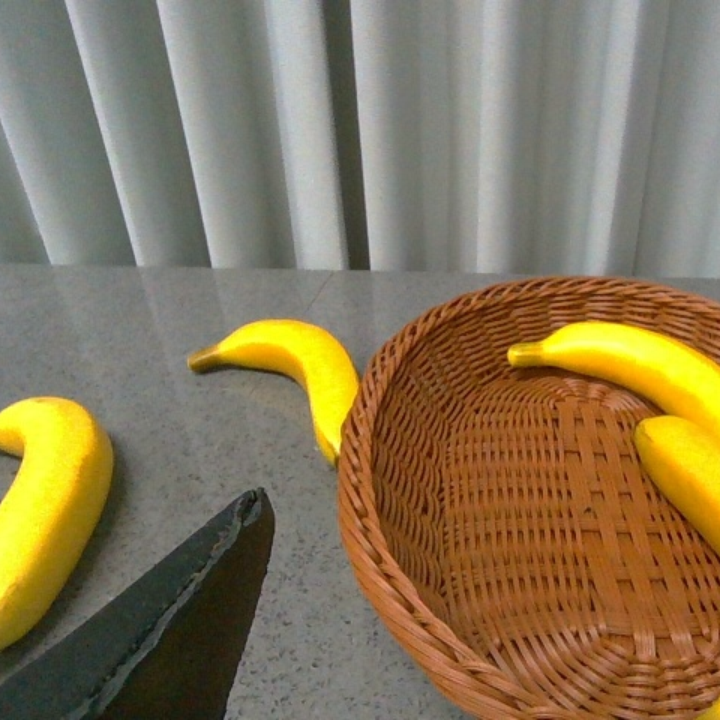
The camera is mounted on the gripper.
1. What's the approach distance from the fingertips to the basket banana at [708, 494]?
13.1 centimetres.
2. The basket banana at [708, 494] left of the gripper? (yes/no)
No.
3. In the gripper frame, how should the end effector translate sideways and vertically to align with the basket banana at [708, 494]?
11.1 centimetres right, 11.7 centimetres down.
